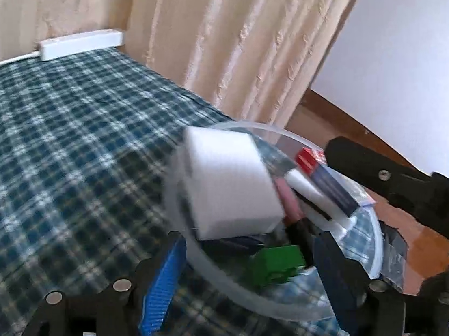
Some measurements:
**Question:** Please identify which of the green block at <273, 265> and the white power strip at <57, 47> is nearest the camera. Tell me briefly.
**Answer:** The green block, by the look of it.

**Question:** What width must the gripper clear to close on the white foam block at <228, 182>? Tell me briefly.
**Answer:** That'd be about 6.4 cm.

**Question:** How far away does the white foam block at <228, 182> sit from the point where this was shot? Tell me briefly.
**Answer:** Approximately 17.0 cm.

